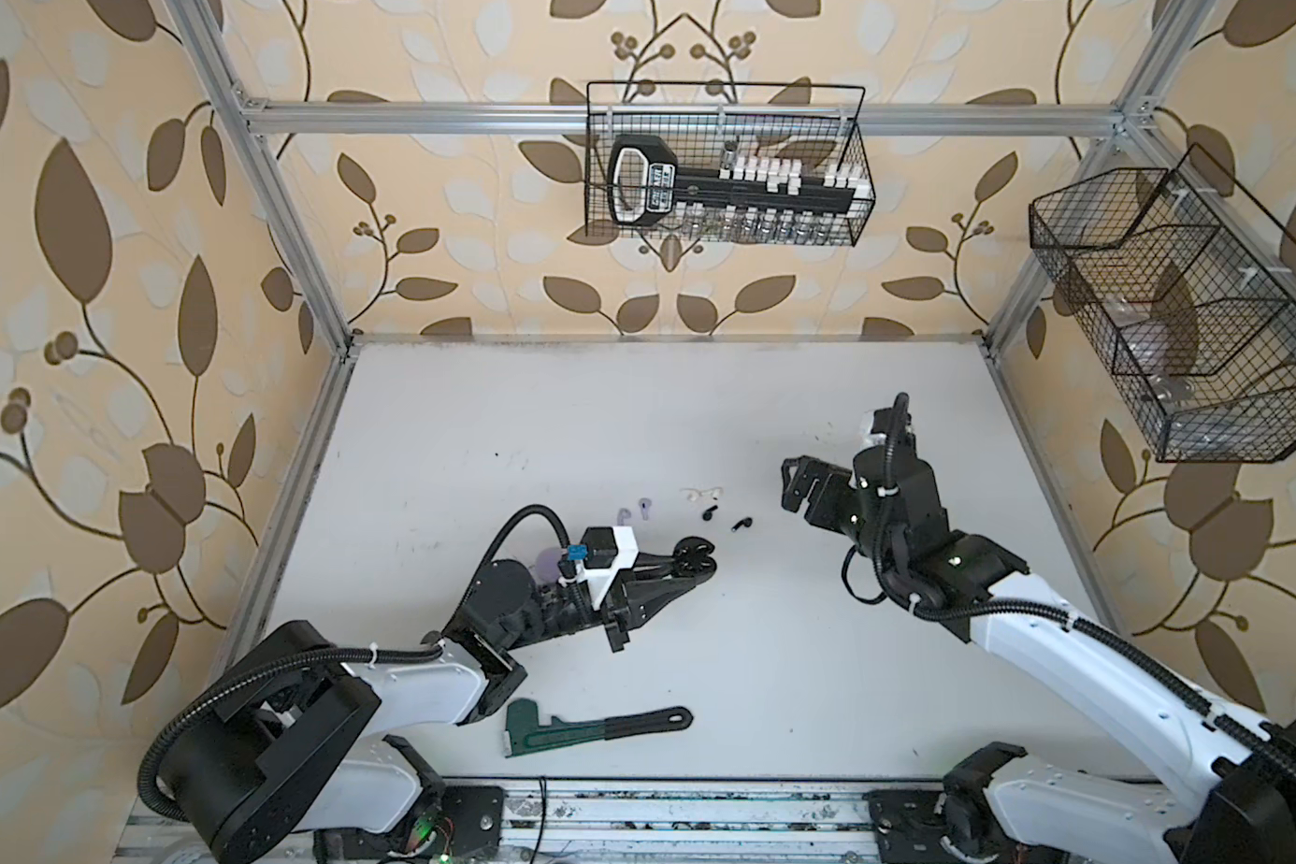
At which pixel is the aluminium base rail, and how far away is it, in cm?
(632, 848), 73.9 cm
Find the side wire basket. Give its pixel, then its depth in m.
(1183, 293), 0.812 m
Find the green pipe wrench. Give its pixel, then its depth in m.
(525, 732), 0.801 m
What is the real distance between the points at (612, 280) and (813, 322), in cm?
37.2
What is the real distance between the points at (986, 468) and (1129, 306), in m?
0.310
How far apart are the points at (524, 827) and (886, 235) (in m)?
0.959
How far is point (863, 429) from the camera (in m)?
1.103
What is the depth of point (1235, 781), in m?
0.411
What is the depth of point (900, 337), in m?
1.259
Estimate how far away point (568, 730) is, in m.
0.808
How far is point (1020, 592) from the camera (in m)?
0.551
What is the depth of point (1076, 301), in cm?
83.3
